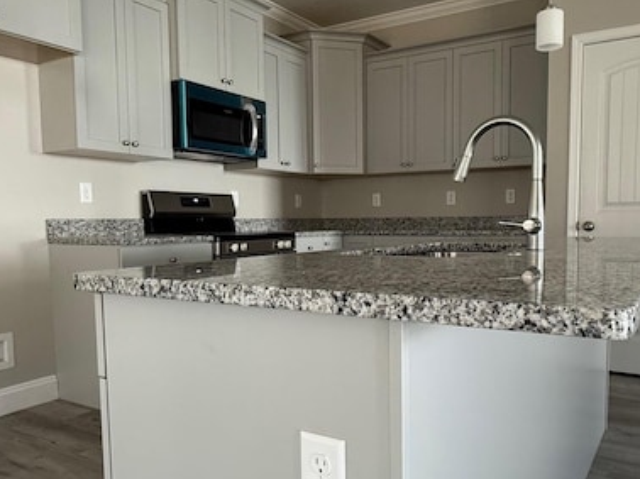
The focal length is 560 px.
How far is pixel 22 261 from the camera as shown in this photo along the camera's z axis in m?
2.97

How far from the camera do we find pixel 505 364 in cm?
105

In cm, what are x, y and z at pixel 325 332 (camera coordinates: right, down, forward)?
(1, 13, 75)

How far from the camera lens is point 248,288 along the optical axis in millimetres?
756

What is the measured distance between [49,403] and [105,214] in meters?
1.07

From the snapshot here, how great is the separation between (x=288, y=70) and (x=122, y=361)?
3.71m

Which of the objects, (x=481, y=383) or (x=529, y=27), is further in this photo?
(x=529, y=27)

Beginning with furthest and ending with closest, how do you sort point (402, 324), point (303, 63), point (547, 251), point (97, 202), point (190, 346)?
point (303, 63) → point (97, 202) → point (547, 251) → point (190, 346) → point (402, 324)

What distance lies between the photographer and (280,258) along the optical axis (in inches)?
48.3

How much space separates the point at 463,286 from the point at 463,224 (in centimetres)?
379

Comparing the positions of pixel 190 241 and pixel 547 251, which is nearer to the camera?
pixel 547 251

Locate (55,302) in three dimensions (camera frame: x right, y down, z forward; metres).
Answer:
(-1.39, 0.34, 3.07)

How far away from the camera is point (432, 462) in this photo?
756 mm

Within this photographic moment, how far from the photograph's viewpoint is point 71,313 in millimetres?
2988

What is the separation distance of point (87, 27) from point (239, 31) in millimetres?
1097

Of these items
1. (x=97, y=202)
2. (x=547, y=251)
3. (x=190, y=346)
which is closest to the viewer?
(x=190, y=346)

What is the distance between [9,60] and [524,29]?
3137 mm

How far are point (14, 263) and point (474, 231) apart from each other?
305 centimetres

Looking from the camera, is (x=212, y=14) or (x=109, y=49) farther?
(x=212, y=14)

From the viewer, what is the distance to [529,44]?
3.85 metres

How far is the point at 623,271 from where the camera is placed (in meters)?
0.89

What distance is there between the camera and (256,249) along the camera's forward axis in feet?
11.9

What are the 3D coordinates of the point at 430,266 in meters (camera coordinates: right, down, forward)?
(0.20, 0.05, 0.98)
